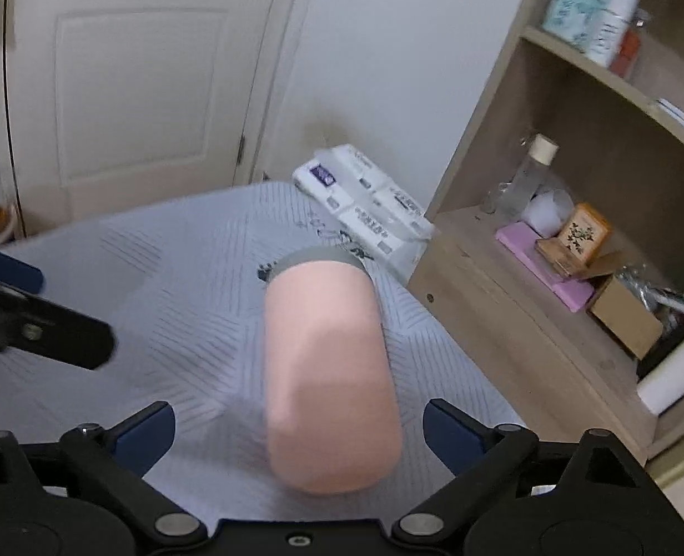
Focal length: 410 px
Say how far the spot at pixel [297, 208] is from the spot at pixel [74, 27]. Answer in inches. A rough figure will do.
36 inches.
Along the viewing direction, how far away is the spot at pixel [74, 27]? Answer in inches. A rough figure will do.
28 inches.
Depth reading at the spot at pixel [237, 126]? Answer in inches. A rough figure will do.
51 inches.
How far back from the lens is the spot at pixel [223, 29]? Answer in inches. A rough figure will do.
40 inches.
